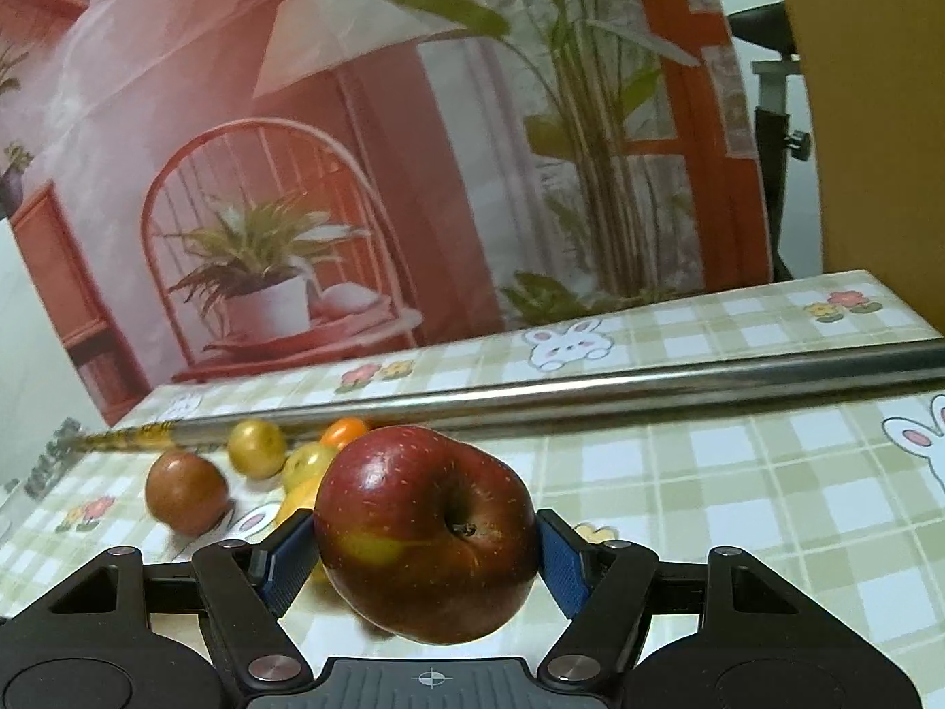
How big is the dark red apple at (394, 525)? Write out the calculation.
Physical size ≈ 5.8 cm
Edges: (316, 499), (536, 574)
Apparent size = √((536 − 316)² + (574 − 499)²) = 232 px
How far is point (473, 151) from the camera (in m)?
0.568
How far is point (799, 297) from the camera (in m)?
0.352
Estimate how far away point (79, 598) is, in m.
0.068
